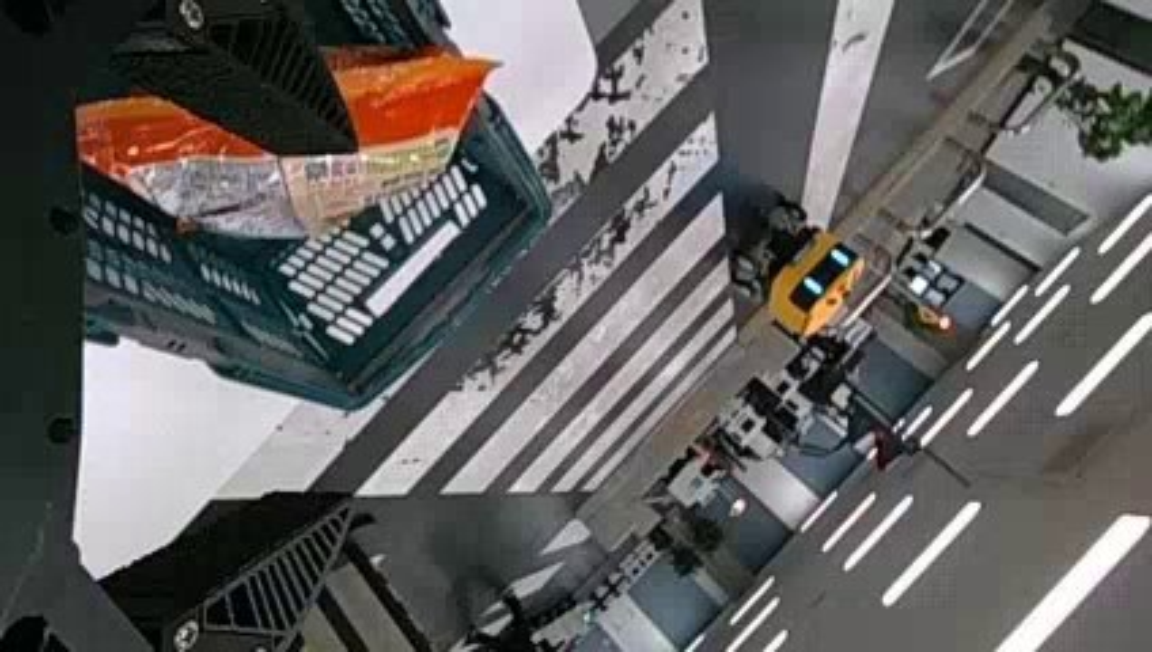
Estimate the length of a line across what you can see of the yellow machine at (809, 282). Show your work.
True size ≈ 48.8 cm
Edges: (785, 263), (838, 306)
Size in pixels = sqrt((838 - 785)^2 + (306 - 263)^2) = 68 px
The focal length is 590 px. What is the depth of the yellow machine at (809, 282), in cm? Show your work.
Depth = focal length * true size / size in pixels = 590 * 48.8 / 68 = 423.4 cm
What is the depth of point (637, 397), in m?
4.97
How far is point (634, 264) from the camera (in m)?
3.03
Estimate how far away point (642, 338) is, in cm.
394.5
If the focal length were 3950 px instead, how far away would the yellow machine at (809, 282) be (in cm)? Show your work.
Depth = focal length * true size / size in pixels = 3950 * 48.8 / 68 = 2834.7 cm
